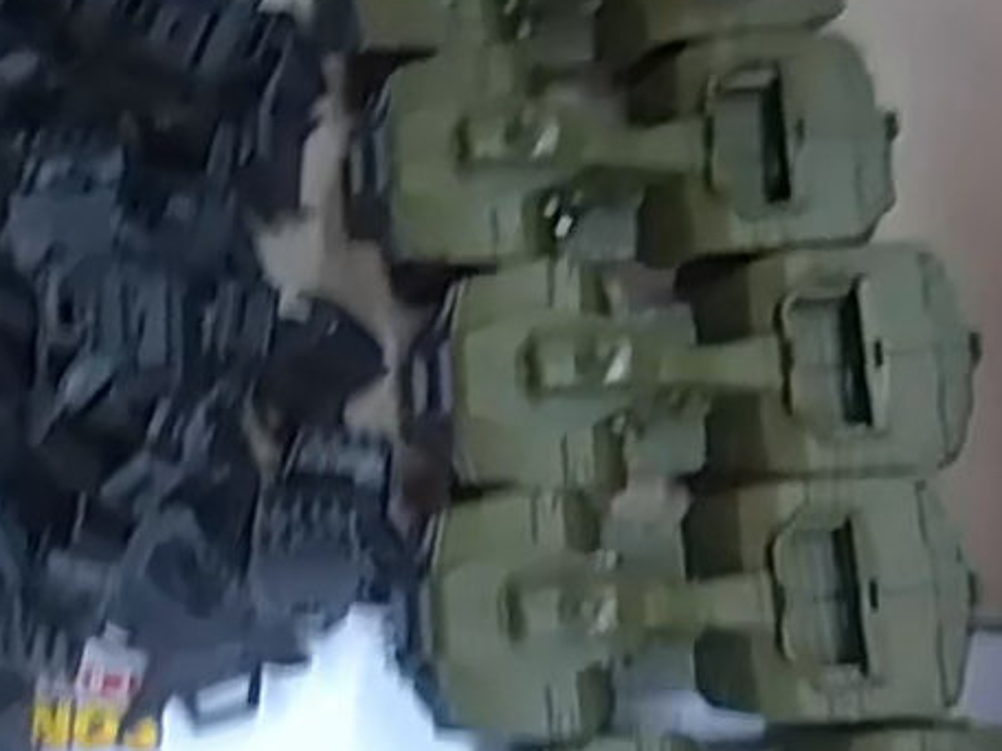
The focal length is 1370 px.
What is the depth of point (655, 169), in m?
0.464
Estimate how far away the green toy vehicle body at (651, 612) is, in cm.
47.2
